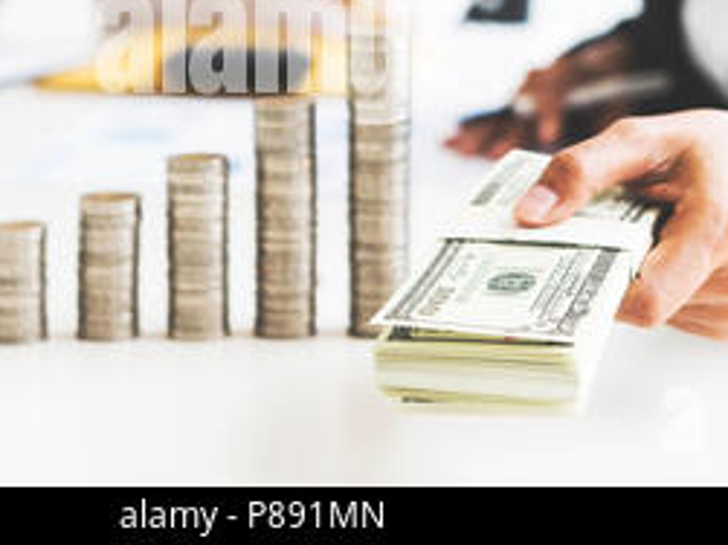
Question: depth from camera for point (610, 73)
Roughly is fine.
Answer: 114 cm

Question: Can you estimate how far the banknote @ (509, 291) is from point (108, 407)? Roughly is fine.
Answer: 15 cm

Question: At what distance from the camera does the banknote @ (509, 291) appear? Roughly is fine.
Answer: 75 cm

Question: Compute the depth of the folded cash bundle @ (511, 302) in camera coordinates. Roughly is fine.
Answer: 74 cm

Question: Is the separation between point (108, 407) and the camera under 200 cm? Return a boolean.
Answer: true

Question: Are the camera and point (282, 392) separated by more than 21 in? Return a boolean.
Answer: true

